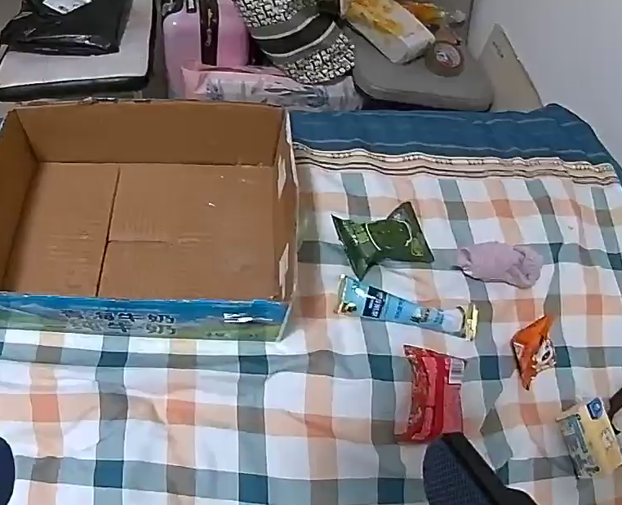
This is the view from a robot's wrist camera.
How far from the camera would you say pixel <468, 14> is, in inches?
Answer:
About 56.4 inches from the camera.
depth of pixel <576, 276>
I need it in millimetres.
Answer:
Close to 660 millimetres.
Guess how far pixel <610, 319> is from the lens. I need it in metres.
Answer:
Maybe 0.647 metres.
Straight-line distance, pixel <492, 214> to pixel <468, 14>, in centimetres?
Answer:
I get 106.7 centimetres.
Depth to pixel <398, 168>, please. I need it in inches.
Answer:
I'd say 27.6 inches.
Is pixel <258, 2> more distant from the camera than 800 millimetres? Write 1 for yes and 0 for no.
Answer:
1
